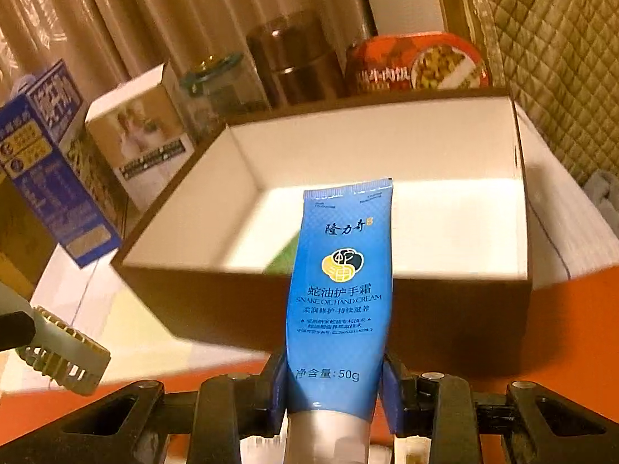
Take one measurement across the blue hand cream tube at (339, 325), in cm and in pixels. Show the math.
Actual size ≈ 3.4 cm
Opposite edges: (286, 322), (387, 328)
Size in the image = √((387 − 286)² + (328 − 322)²) = 101 px
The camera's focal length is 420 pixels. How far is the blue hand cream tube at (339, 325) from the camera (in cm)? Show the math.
Distance from the camera = focal length × actual size ÷ size in the image = 420 × 3.4 ÷ 101 = 14.1 cm
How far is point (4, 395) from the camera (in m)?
0.433
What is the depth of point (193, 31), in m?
1.298
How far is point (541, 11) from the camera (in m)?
0.515
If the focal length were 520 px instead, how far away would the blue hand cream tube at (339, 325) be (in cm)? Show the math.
Distance from the camera = focal length × actual size ÷ size in the image = 520 × 3.4 ÷ 101 = 17.5 cm
